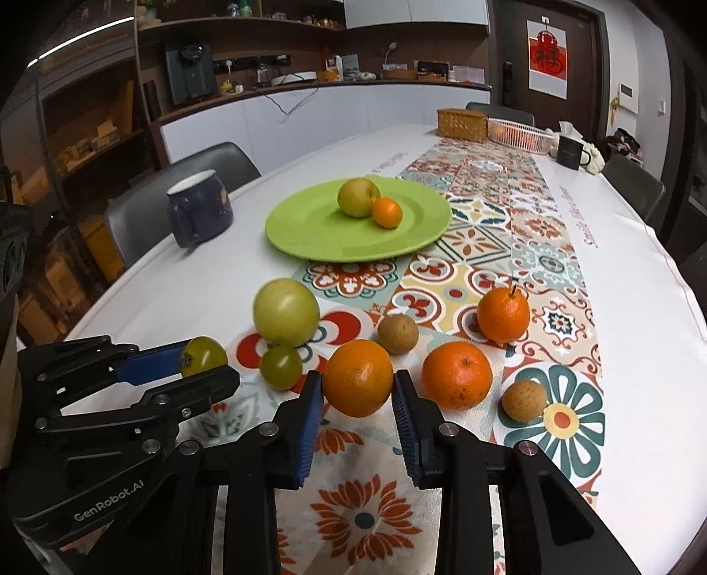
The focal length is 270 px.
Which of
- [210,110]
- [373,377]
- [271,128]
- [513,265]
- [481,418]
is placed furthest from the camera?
[271,128]

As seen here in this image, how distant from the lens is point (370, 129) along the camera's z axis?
69.67 inches

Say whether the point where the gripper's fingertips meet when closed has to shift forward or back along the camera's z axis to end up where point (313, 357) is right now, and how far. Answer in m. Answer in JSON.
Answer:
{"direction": "forward", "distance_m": 0.058}

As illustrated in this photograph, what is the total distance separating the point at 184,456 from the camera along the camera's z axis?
2.33 inches

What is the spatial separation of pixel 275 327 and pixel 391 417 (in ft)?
0.304

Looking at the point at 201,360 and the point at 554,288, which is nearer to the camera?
the point at 201,360

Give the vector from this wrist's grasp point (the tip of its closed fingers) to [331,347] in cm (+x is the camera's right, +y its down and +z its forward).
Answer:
(-2.0, -0.6, 6.3)

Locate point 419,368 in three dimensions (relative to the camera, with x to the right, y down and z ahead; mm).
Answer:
(41, 42, 174)

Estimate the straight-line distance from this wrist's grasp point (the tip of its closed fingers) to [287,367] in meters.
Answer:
0.053

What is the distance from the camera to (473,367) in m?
0.133

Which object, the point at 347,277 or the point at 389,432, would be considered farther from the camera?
the point at 347,277

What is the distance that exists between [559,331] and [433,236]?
5.68 inches

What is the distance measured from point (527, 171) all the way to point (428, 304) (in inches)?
21.20

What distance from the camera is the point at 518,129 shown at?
0.609 metres

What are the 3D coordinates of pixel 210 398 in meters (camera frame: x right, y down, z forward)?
(-0.067, 0.043, 0.107)

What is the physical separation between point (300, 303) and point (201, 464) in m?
0.126

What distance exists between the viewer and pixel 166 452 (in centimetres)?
6.5

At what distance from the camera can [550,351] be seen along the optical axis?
16.9cm

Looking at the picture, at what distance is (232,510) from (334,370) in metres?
0.074

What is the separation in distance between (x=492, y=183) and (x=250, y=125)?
40.35 inches

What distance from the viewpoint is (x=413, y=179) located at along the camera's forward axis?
42.4cm

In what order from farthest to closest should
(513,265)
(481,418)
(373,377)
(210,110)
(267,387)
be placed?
1. (210,110)
2. (513,265)
3. (267,387)
4. (481,418)
5. (373,377)

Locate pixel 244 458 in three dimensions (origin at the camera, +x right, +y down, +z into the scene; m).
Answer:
(-0.031, 0.043, 0.062)

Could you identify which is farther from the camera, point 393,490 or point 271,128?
point 271,128

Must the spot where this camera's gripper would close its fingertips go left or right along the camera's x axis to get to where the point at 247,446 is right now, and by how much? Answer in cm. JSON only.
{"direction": "left", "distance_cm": 3.4}

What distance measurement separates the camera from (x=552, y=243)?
0.269 m

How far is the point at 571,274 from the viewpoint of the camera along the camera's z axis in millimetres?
229
